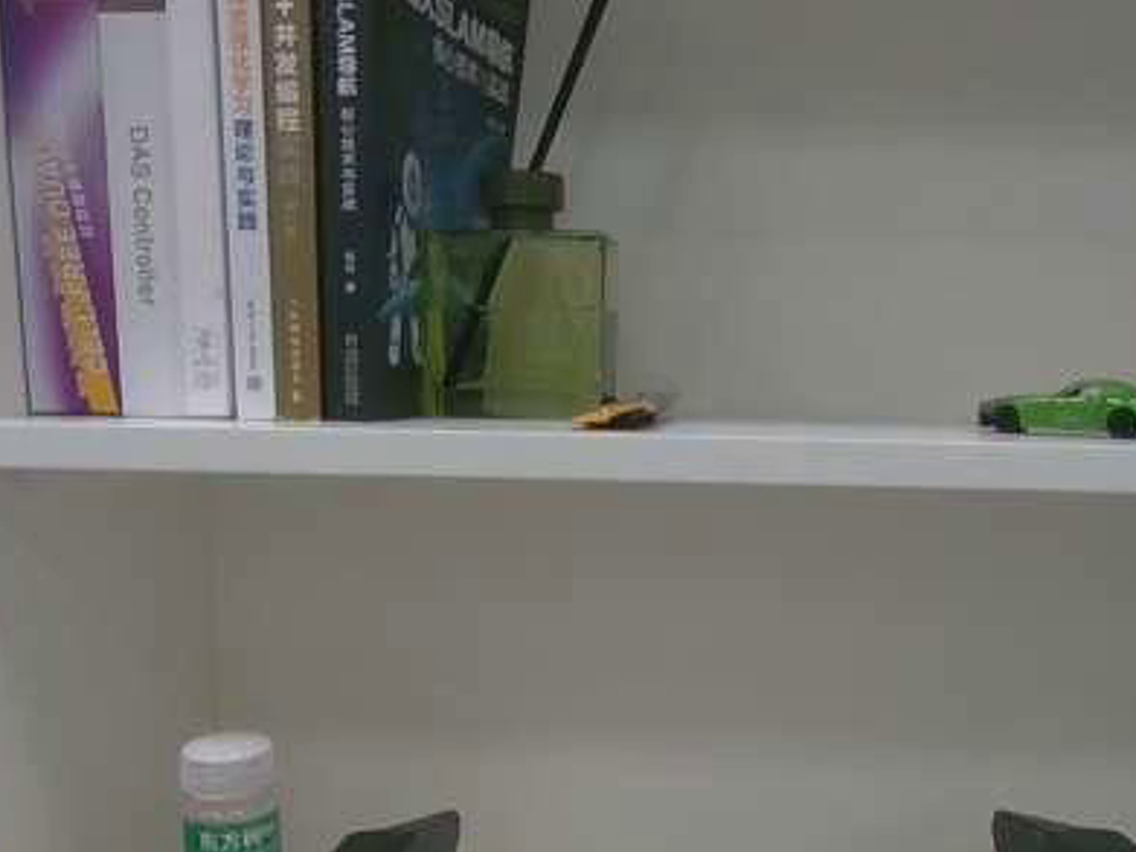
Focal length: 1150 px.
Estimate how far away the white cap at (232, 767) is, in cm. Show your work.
Physical size ≈ 3.8 cm
Endpoints: (181, 767), (274, 767)
Size in the image = 274 − 181 = 93 px
Distance = focal length × physical size / size in the image = 1150 × 3.8 / 93 = 47.0 cm
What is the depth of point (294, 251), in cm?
48.7
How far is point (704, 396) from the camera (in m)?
0.679
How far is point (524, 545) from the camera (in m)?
0.698
